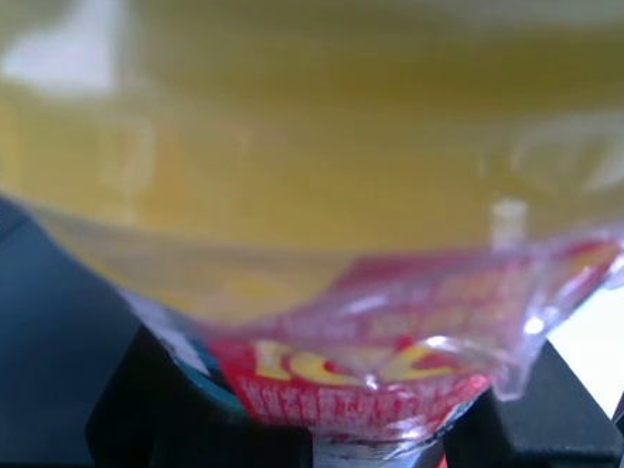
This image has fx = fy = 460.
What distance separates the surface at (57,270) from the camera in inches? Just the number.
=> 10.4
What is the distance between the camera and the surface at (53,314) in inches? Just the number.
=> 9.9
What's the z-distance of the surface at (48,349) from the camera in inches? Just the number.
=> 9.6
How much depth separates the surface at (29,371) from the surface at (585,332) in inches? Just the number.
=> 6.4
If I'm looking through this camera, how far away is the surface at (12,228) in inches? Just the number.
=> 10.7
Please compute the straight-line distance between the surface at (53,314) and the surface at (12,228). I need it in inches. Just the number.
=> 2.6
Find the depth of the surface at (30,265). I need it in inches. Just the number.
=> 10.4
